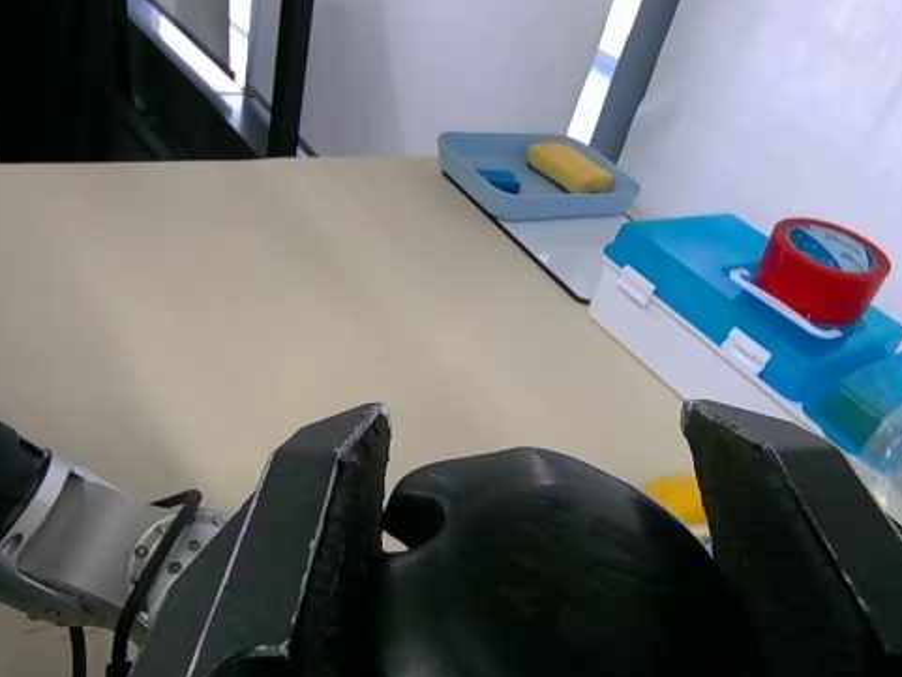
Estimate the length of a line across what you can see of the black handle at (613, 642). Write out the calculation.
Real span ≈ 3.9 cm
Opposite edges: (374, 642), (749, 642)
Span in pixels = 749 − 374 = 375 px
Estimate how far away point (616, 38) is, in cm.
112.9
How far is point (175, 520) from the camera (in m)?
0.323
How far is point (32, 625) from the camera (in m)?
0.368
